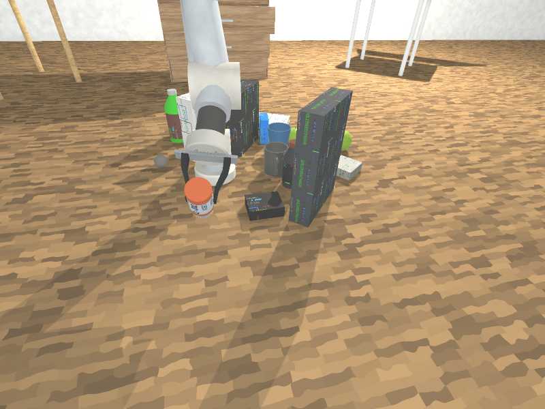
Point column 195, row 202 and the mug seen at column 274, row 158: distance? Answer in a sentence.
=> Point column 195, row 202 and the mug seen at column 274, row 158 sit about 43.2 centimetres from each other.
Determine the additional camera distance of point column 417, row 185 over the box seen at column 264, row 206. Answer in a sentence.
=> Seen from the camera, point column 417, row 185 lies further off than the box seen at column 264, row 206 by about 15.4 centimetres.
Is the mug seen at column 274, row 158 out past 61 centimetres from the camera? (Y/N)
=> Y
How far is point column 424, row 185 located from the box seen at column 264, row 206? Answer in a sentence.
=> The real-world distance between point column 424, row 185 and the box seen at column 264, row 206 is approximately 51.0 centimetres.
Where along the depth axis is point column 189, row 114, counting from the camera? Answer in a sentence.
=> The z-distance from the camera to point column 189, row 114 is 89.0 centimetres.
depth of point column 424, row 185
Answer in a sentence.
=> The z-distance from the camera to point column 424, row 185 is 86.6 centimetres.
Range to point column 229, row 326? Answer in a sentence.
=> Point column 229, row 326 appears at a camera distance of 48.8 centimetres.
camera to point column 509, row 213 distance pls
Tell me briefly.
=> Point column 509, row 213 sits 76.7 centimetres from the camera.
